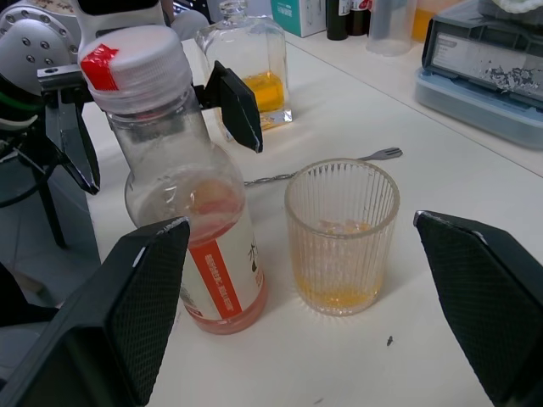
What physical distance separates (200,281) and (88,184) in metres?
0.087

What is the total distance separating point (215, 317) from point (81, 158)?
0.445 ft

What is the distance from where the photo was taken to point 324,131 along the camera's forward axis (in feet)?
1.354

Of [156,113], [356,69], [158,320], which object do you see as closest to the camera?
[158,320]

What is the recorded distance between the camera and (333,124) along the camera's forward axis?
0.421 m

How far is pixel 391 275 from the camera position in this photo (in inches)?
10.47

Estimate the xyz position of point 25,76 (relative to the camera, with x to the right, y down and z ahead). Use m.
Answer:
(-0.177, -0.087, 0.238)

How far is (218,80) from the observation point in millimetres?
195

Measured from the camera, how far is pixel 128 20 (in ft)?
0.609

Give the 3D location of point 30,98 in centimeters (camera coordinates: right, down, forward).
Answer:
(-18.9, -7.8, 25.9)

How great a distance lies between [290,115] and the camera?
0.428m

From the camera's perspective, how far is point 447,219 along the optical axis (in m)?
0.088

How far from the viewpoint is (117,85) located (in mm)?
120

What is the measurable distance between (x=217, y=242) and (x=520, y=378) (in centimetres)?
13.9

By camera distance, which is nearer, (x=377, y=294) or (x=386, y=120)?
(x=377, y=294)

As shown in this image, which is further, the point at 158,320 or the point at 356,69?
the point at 356,69

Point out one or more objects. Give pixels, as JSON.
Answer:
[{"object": "glass", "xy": [341, 233]}]

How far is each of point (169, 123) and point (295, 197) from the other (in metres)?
0.103
